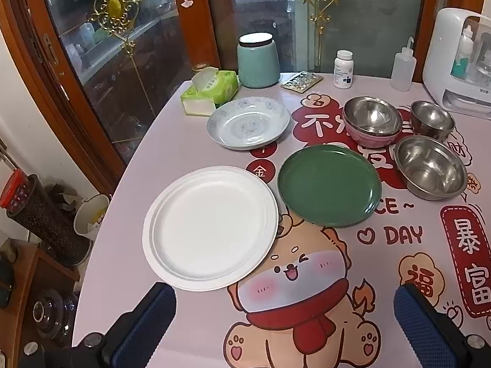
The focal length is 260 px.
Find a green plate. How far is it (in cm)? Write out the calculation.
Location: (328, 185)
Endpoints: (283, 162), (375, 208)
Size in pixels = √((375 - 283)² + (208 - 162)²) = 103 px
Real size ≈ 17.7 cm
Distance from the camera = focal length · real size / size in pixels = 260 · 17.7 / 103 = 44.7 cm
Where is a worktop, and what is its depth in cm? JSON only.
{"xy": [199, 347], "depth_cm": 30.9}
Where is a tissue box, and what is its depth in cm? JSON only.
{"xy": [210, 90], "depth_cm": 55.6}
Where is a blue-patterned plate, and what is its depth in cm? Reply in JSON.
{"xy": [248, 122], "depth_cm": 55.3}
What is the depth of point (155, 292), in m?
0.092
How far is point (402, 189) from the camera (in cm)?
44.0
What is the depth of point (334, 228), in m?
0.402
